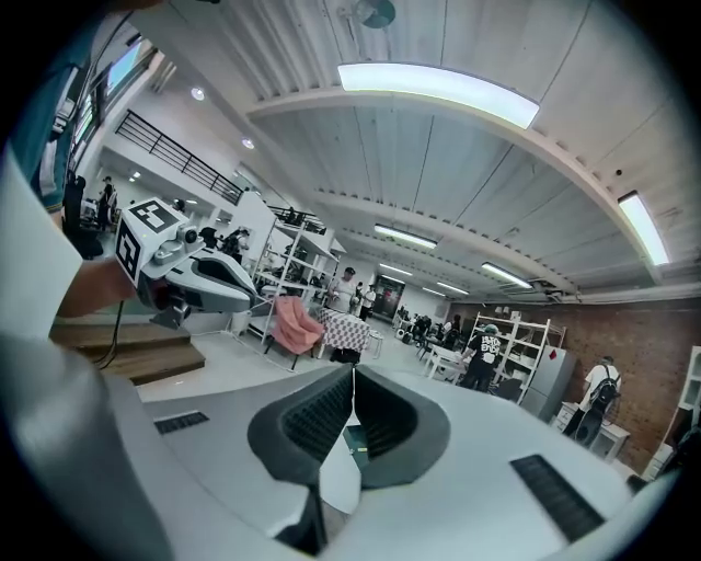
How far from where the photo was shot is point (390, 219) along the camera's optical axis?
174.93 inches

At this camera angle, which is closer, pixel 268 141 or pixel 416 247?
pixel 268 141

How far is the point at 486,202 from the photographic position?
8.203ft

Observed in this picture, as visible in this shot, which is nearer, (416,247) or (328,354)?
(328,354)

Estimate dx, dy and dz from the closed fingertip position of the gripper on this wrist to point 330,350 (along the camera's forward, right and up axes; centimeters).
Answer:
(461.6, -62.5, -207.7)

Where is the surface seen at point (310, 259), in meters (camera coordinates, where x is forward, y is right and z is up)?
(7.274, -1.831, 0.902)

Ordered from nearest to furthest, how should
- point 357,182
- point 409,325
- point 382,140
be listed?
1. point 382,140
2. point 357,182
3. point 409,325

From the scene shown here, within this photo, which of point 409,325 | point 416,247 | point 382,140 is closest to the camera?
point 382,140

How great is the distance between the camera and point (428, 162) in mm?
2332

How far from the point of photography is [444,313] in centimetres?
874.1

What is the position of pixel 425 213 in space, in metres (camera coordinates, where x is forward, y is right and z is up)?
(3.882, 1.908, 1.701)

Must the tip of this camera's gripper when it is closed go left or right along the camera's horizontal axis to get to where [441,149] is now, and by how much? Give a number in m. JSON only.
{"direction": "right", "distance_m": 1.393}

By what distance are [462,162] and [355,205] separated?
2.99 m

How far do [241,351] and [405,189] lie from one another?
4.99m

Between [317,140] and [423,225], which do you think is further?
[423,225]

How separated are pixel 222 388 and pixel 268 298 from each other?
2.27 meters

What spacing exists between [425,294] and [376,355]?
5181 mm

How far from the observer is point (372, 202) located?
434.2 cm

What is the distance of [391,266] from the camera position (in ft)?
28.21

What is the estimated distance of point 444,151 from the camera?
197.1 centimetres

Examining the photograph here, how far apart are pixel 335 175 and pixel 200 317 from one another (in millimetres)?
4590

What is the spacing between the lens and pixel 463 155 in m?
1.85

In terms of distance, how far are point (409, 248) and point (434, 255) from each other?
1.10 m

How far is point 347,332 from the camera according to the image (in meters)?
4.17

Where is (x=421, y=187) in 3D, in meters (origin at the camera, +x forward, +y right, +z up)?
(3.037, 1.452, 1.900)

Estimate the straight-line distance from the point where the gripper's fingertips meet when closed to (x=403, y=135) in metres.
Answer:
3.06

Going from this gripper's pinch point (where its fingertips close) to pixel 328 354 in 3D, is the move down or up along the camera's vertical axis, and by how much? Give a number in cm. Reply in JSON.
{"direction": "down", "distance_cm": 205.3}
